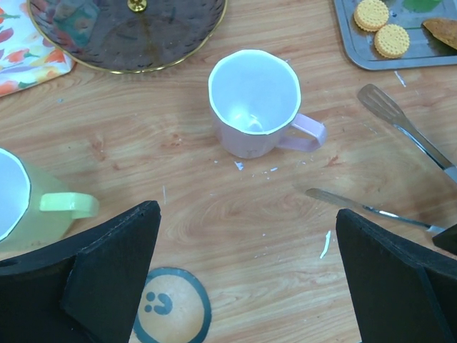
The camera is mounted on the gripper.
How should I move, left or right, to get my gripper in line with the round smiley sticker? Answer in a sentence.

The answer is left.

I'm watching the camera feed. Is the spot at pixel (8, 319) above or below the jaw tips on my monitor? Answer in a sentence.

The spot at pixel (8, 319) appears below the jaw tips in the photo.

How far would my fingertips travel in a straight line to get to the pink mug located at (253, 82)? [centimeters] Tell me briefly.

Approximately 20.8 centimetres.

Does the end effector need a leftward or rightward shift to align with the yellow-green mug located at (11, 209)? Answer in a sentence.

That's left.

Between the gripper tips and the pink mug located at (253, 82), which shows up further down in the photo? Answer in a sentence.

The gripper tips are further down in the photo.

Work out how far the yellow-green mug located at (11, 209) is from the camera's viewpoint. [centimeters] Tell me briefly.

31.0 centimetres or so.

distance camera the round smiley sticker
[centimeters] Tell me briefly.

Roughly 32.5 centimetres from the viewpoint.

